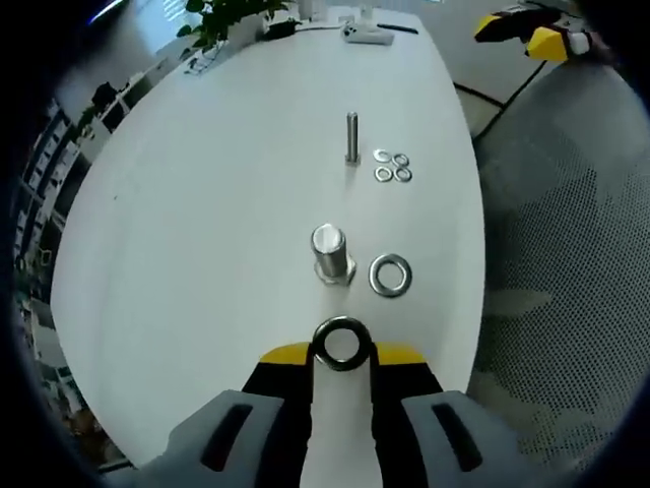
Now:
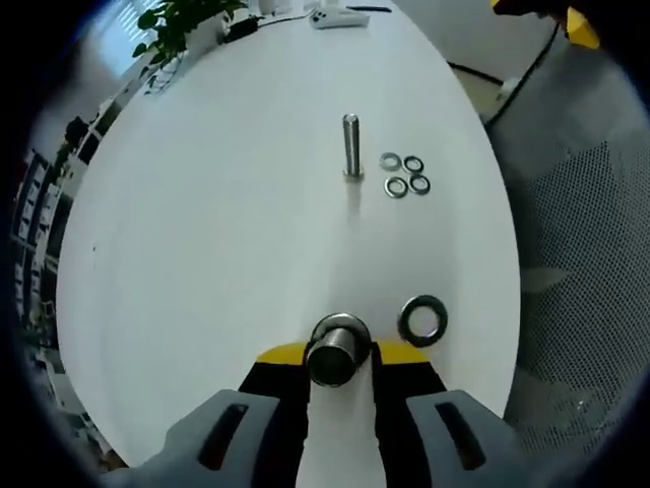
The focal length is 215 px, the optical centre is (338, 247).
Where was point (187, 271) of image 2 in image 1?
[206, 219]
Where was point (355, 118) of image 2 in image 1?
[355, 114]
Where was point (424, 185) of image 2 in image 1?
[406, 175]
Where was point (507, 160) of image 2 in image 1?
[488, 167]
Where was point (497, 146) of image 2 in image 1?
[481, 156]
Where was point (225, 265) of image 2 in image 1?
[241, 216]
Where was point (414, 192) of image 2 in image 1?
[398, 180]
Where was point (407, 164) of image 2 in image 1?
[396, 159]
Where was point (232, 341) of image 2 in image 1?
[232, 274]
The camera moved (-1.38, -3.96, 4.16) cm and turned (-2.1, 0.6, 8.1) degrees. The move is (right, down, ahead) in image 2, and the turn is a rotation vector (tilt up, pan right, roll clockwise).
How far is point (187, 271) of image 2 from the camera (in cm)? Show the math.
Match in image 1: (206, 219)
Lens distortion: too large to triangulate
Depth by eye ≈ 15.9 cm
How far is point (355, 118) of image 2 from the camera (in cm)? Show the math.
Match in image 1: (355, 114)
Lens distortion: too large to triangulate
Depth by eye ≈ 11.1 cm
